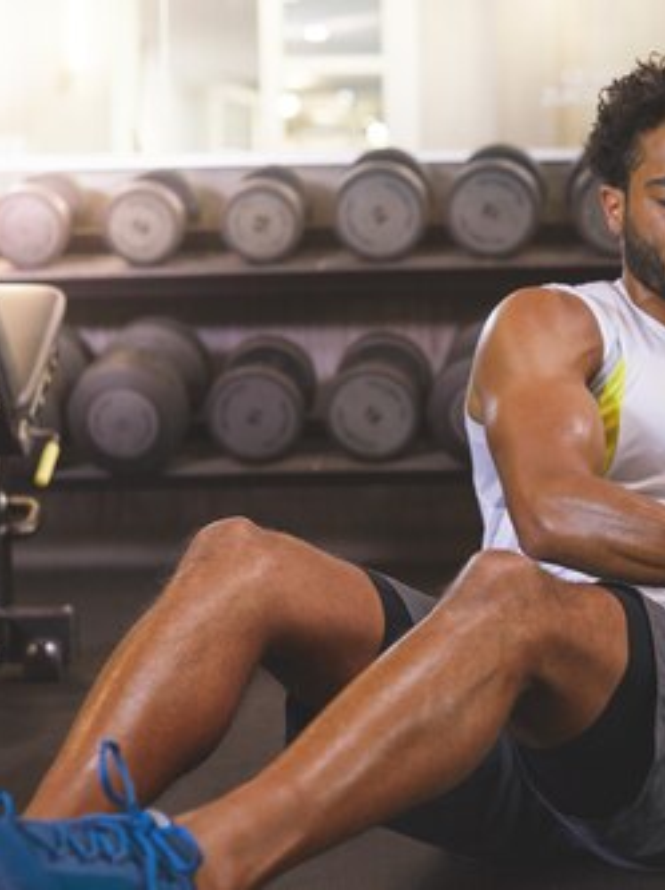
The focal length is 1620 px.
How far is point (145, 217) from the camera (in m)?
4.47
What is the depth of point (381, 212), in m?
4.45
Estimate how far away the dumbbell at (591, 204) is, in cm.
446.1
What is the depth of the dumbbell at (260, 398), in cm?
437.5
